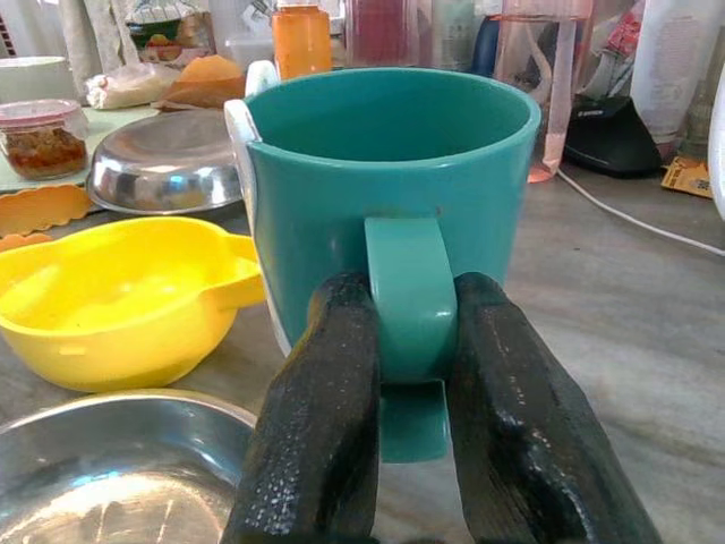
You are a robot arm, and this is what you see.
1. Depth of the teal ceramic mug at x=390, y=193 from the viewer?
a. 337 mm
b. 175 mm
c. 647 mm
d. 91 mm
d
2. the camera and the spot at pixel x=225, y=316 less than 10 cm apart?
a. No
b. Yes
a
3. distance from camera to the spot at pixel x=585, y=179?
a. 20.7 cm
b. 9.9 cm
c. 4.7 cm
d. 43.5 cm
d
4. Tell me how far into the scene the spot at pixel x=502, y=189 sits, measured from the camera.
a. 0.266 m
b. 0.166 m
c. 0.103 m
c
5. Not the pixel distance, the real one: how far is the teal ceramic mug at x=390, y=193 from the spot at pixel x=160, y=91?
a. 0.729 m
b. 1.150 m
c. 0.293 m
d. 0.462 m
a
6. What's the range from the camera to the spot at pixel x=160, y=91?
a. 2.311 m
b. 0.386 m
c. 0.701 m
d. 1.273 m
c
